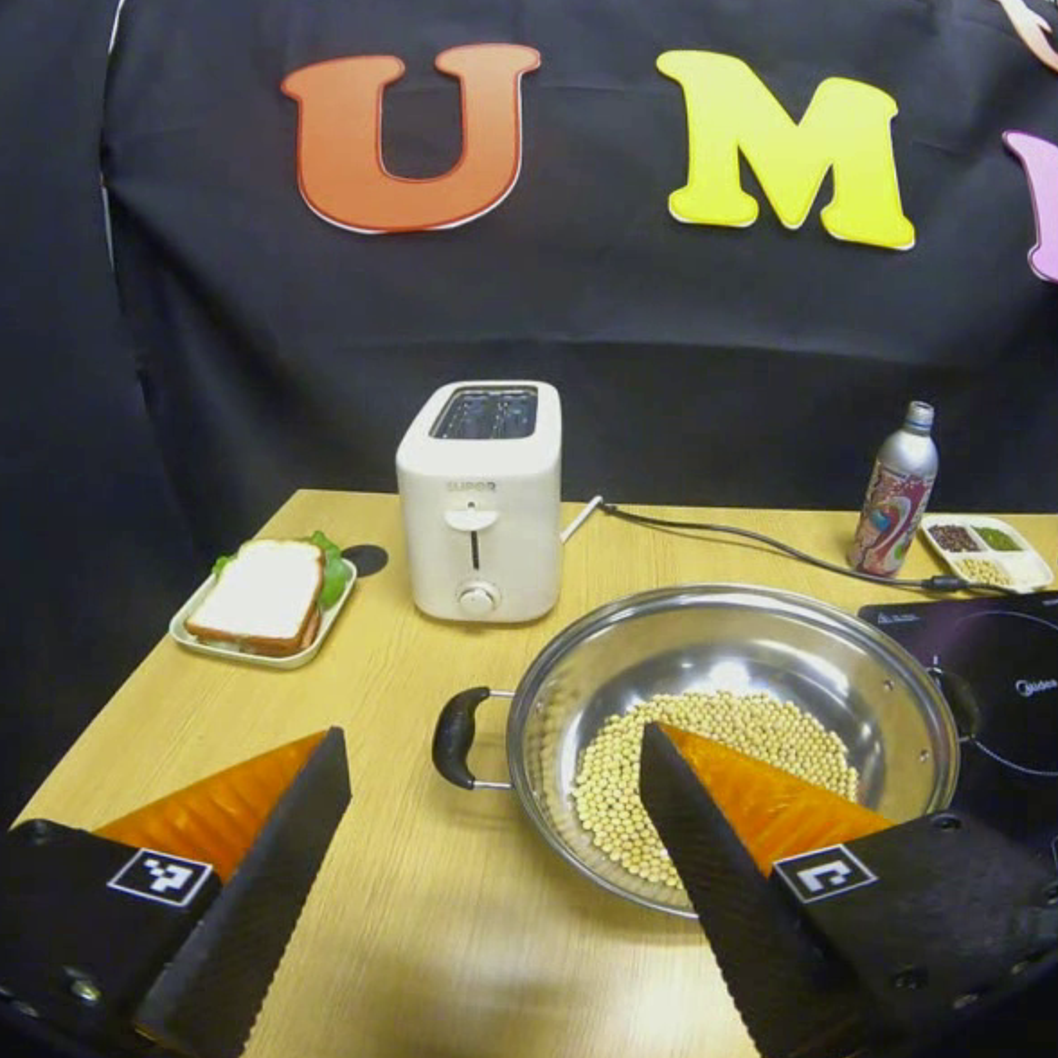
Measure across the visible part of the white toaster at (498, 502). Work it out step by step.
Actual size ≈ 11.1 cm
Edges: (402, 502), (560, 502)
Apparent size = 560 - 402 = 158 px
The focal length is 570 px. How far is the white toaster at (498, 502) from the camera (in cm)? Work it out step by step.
Distance = focal length × actual size / apparent size = 570 × 11.1 / 158 = 40.0 cm
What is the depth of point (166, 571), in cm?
68.5
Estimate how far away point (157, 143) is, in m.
0.492
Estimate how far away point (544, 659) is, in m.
0.321
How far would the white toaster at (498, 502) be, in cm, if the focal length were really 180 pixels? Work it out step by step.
Distance = focal length × actual size / apparent size = 180 × 11.1 / 158 = 12.6 cm
